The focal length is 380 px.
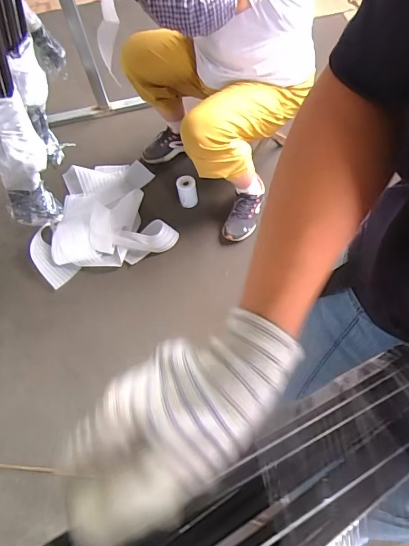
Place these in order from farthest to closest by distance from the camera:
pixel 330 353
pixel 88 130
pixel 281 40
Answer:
1. pixel 88 130
2. pixel 281 40
3. pixel 330 353

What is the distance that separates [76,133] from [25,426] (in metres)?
1.27

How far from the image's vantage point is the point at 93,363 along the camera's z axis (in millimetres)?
1145

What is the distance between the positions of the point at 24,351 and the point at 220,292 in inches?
25.19

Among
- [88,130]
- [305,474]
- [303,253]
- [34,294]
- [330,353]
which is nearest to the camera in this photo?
[303,253]

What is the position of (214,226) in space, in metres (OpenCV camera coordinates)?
(0.038, -0.168, 1.378)

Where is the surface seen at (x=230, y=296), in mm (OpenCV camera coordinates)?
(87, 78, 1253)

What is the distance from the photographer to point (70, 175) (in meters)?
1.51

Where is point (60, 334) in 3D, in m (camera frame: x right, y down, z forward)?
(-0.458, 0.197, 1.209)

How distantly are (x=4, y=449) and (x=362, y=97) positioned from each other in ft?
3.98

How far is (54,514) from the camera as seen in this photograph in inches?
37.24

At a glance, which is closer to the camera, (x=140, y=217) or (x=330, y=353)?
(x=330, y=353)

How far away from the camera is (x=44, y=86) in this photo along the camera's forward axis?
2.210 ft

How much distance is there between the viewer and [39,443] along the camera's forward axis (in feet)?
3.44

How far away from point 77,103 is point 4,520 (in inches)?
62.15

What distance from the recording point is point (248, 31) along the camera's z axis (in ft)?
3.25

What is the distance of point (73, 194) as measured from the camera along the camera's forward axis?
1483 millimetres

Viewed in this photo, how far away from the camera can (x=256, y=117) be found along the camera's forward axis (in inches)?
42.19

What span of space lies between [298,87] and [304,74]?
45mm

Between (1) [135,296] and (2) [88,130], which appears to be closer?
(1) [135,296]

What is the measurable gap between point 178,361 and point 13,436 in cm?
108.9

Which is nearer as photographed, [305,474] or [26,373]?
[305,474]

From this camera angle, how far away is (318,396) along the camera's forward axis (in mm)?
264
